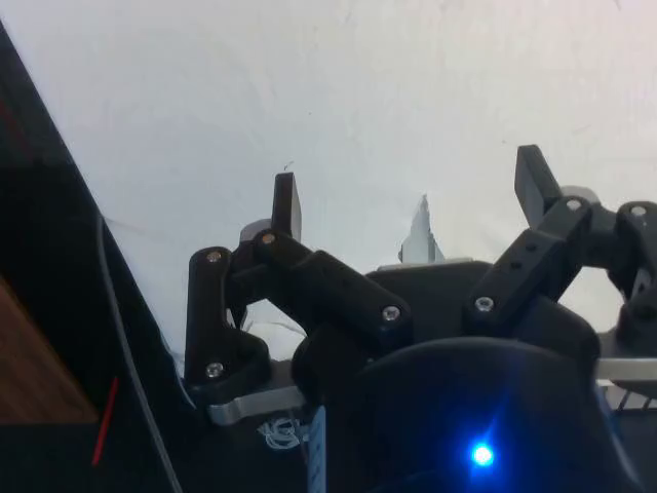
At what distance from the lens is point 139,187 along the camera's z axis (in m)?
0.70

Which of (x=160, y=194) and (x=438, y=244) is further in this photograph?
(x=438, y=244)

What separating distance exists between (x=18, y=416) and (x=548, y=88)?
3.703 feet

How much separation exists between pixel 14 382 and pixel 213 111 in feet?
2.56

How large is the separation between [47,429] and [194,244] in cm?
66.7

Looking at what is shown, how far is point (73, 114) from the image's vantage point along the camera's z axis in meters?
0.63

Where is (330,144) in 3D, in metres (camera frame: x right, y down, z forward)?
(-0.001, -0.118, 0.648)

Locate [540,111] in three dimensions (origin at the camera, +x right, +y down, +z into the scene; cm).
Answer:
(20.6, -14.3, 61.6)

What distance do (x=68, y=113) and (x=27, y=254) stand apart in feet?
2.99

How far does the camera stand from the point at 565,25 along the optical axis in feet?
1.80

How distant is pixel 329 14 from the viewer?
544 mm

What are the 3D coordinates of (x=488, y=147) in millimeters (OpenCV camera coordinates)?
(163, -114, 649)

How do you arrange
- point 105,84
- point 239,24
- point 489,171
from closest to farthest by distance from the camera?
point 239,24, point 105,84, point 489,171

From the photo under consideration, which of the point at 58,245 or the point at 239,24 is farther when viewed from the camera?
the point at 58,245

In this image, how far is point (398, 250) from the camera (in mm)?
768

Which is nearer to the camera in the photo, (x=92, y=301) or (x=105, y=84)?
(x=105, y=84)

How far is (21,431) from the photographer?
1.21 meters

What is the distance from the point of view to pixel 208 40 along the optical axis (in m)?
0.56

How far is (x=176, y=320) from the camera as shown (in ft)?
2.93

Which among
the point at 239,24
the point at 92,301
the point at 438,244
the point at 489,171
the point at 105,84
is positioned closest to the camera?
the point at 239,24

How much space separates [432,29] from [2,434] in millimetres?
1113

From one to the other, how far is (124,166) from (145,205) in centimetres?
5.9

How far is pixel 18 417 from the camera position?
122.8 centimetres
